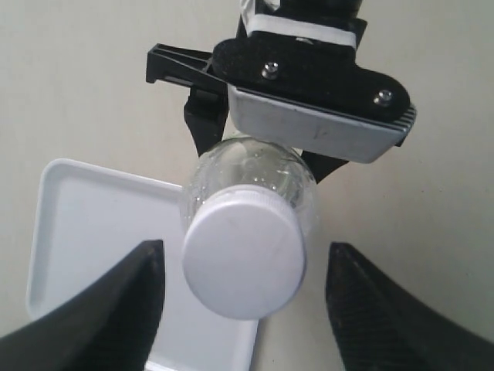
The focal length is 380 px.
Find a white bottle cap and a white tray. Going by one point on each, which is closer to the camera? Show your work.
White bottle cap: at (244, 251), depth ≈ 11.8 cm
White tray: at (93, 208), depth ≈ 40.2 cm
Comparison: 11.8 < 40.2
Closer: white bottle cap
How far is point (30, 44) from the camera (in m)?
0.42
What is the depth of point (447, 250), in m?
0.31
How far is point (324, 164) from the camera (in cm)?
22.7
